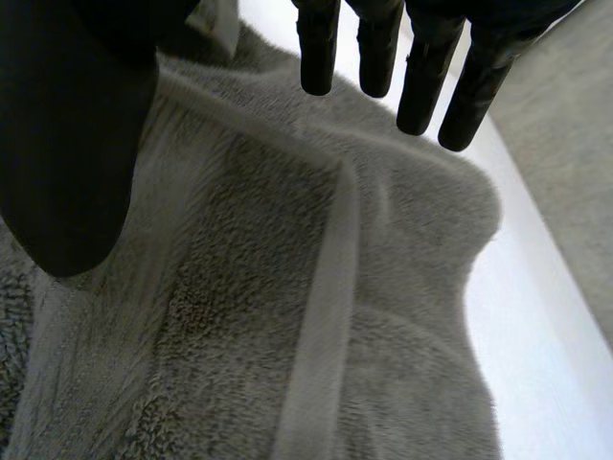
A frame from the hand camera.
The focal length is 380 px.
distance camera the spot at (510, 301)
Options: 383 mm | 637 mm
383 mm
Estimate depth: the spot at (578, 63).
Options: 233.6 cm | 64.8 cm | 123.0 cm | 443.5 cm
64.8 cm
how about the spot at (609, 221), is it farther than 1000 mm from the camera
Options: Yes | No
No
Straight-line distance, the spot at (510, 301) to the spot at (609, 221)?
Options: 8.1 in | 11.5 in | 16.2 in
11.5 in
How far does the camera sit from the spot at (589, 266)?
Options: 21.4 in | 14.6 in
21.4 in
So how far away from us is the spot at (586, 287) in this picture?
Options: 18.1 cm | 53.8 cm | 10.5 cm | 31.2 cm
53.8 cm
